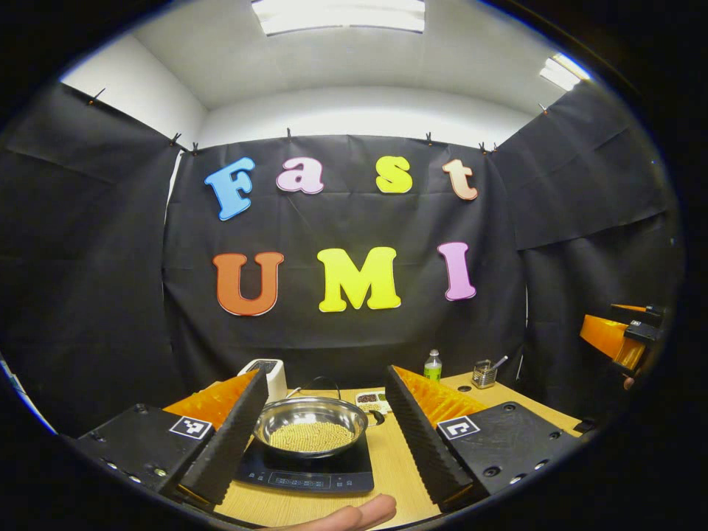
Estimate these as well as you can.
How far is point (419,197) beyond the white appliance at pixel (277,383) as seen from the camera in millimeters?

468

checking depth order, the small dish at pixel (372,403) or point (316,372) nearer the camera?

small dish at pixel (372,403)

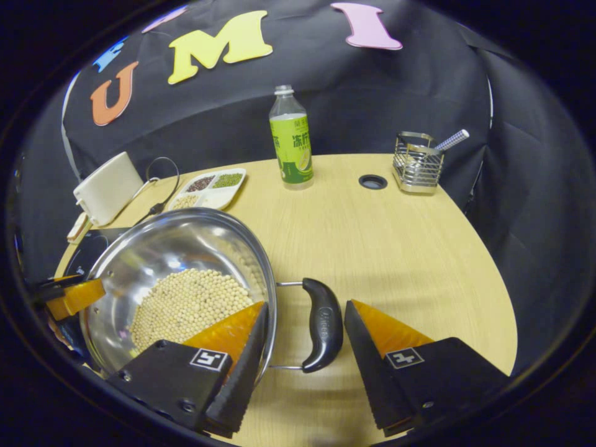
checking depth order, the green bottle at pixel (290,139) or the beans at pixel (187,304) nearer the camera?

beans

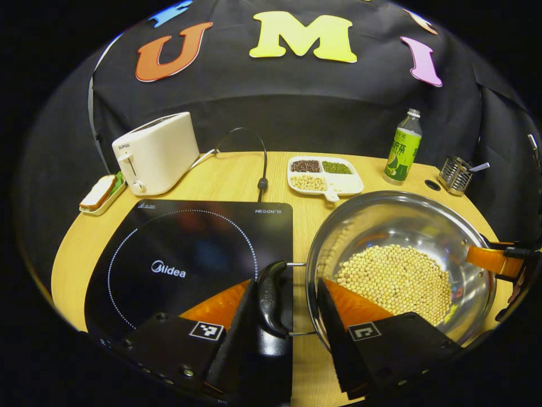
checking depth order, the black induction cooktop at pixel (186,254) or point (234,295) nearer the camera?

point (234,295)

